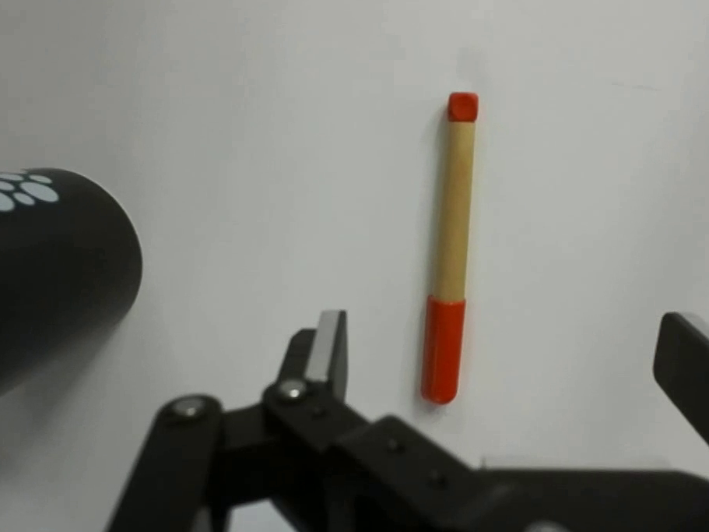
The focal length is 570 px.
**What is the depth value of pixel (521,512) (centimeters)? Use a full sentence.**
Pixel (521,512) sits 7.6 cm from the camera.

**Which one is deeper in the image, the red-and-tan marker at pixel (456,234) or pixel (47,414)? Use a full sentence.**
From the camera's viewpoint, the farther of pixel (47,414) and the red-and-tan marker at pixel (456,234) is pixel (47,414).

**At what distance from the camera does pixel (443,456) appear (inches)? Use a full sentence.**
The estimated depth of pixel (443,456) from the camera is 3.6 in.

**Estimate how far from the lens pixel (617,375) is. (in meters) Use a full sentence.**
The z-distance from the camera to pixel (617,375) is 0.260 m.

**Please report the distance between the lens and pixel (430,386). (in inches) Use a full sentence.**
Relative to the camera, pixel (430,386) sits at a depth of 10.4 in.

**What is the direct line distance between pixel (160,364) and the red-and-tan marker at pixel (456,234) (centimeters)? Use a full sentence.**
Between pixel (160,364) and the red-and-tan marker at pixel (456,234), the distance is 16.4 cm.

